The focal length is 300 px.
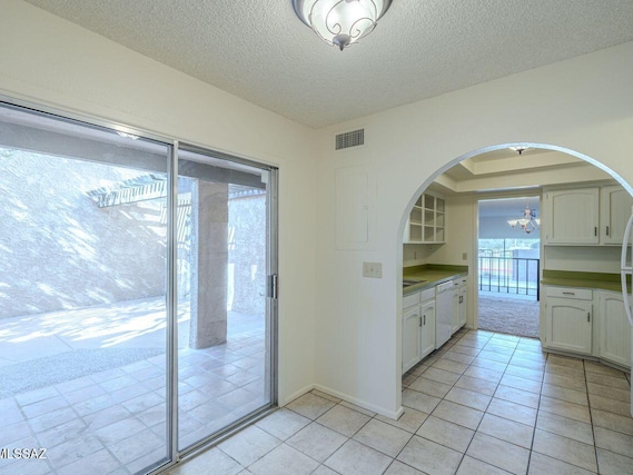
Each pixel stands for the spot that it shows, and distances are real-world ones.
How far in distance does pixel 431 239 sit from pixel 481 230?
7657mm

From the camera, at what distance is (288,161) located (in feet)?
8.94

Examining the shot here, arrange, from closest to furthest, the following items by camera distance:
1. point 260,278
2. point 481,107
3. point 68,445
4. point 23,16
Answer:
1. point 23,16
2. point 68,445
3. point 481,107
4. point 260,278

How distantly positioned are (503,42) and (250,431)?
3.07 metres

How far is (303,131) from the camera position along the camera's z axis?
9.49ft

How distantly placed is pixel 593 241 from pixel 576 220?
1.06 ft

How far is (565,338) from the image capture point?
12.6 feet

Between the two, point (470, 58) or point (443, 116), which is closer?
point (470, 58)

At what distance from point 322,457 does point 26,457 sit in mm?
1674

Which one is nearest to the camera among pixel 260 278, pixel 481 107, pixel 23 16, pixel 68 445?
pixel 23 16

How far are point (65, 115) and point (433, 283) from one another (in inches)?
145

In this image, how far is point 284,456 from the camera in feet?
6.57

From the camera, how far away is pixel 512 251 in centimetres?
898

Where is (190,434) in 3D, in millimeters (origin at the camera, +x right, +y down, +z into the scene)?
(-904, 1410, 2092)

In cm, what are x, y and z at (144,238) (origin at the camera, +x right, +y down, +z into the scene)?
(-111, 1, 186)

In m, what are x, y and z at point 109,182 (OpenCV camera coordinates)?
(-1.23, -0.32, 1.71)

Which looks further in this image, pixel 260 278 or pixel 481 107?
pixel 260 278

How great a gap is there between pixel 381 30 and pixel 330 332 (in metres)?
2.40

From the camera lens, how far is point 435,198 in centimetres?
505

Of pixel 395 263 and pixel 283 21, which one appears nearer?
pixel 283 21

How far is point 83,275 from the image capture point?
1618 millimetres

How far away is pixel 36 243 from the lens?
1458 millimetres

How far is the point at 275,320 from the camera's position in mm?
2639
